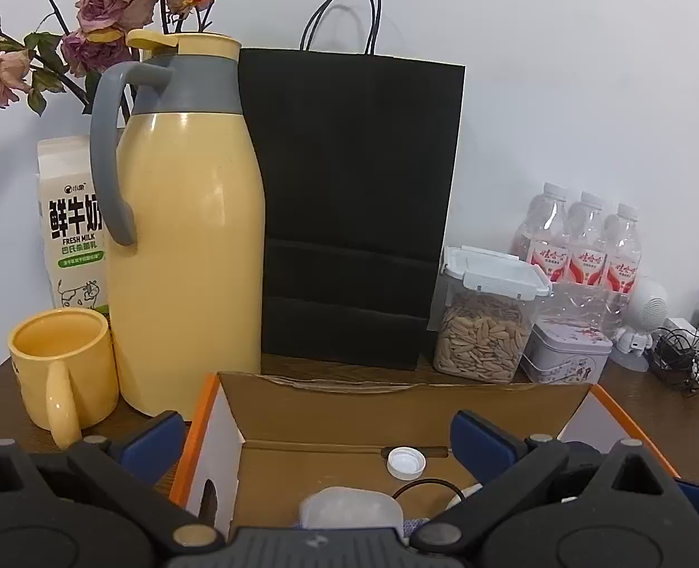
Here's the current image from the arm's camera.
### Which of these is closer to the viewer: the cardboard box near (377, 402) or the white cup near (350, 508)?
white cup

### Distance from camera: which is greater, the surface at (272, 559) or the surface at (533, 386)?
surface at (533, 386)

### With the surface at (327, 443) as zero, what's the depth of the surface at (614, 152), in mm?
175

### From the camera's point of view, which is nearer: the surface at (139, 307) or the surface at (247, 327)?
surface at (139, 307)

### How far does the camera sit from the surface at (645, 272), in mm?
544

